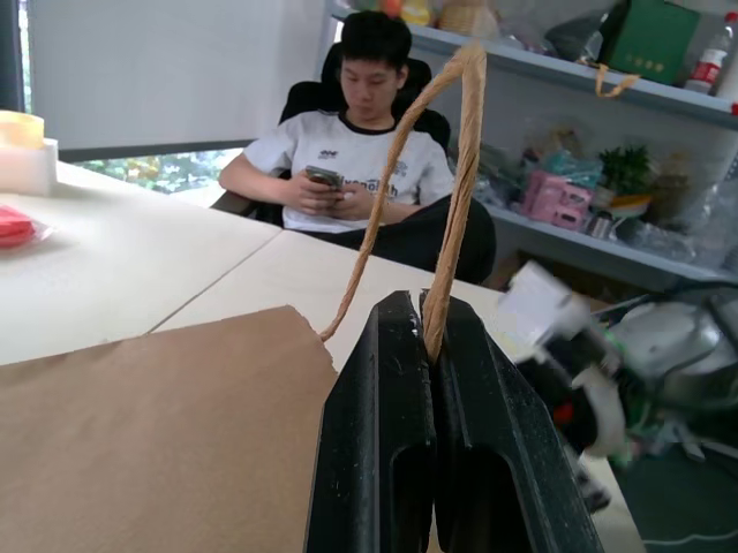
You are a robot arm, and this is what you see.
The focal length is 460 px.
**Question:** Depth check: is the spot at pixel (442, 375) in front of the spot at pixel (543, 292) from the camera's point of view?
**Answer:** yes

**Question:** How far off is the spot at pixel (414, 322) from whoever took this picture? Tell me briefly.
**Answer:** It's roughly 7.5 cm from the lens.

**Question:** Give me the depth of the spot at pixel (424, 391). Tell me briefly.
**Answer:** About 6.3 cm.

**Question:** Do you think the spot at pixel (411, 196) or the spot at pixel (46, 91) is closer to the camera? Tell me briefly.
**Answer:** The spot at pixel (46, 91) is the nearer one.

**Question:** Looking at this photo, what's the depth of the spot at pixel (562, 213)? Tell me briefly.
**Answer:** About 135.6 cm.

